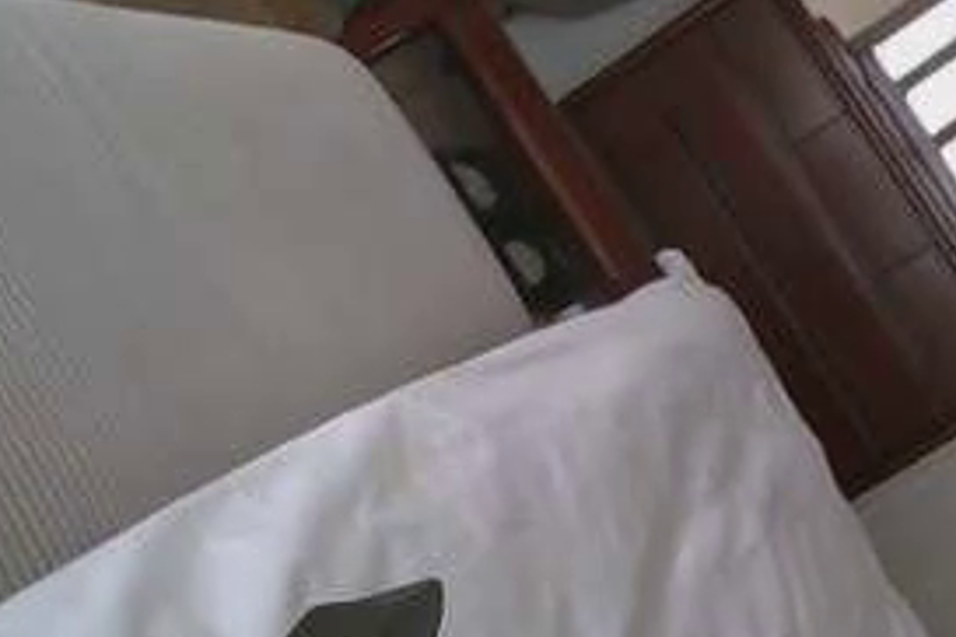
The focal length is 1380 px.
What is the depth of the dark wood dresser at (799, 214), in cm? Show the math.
Real span: about 112.4 cm
Edges: (670, 30), (951, 432)
Span in pixels = sqrt((951 - 670)^2 + (432 - 30)^2) = 490 px
Depth = focal length * real span / span in pixels = 1380 * 112.4 / 490 = 316.6 cm
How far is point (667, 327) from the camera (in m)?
1.456
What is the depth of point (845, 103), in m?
3.128
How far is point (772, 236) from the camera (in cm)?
318.7
